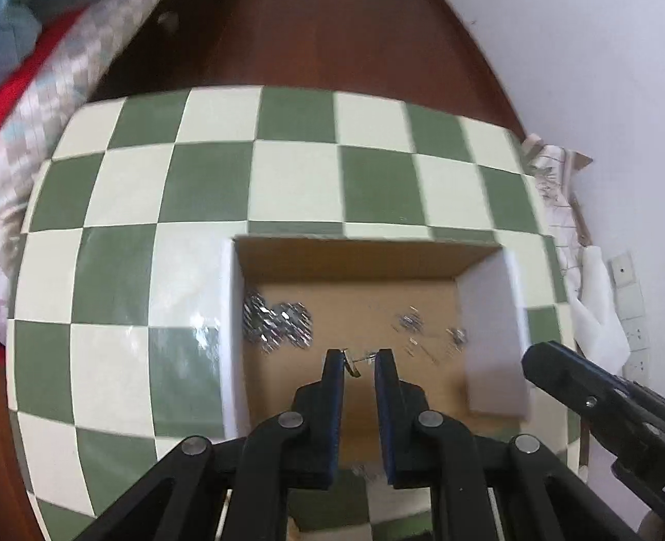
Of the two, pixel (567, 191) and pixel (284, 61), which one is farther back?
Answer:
pixel (284, 61)
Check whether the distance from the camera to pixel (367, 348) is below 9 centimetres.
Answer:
no
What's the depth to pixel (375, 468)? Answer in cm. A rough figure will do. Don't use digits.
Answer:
twenty centimetres
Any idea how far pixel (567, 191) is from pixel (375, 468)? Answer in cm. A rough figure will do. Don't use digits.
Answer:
eighty-three centimetres
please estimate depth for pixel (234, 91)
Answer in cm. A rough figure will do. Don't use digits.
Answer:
twenty-seven centimetres
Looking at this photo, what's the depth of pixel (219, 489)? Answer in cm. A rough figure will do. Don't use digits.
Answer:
six centimetres
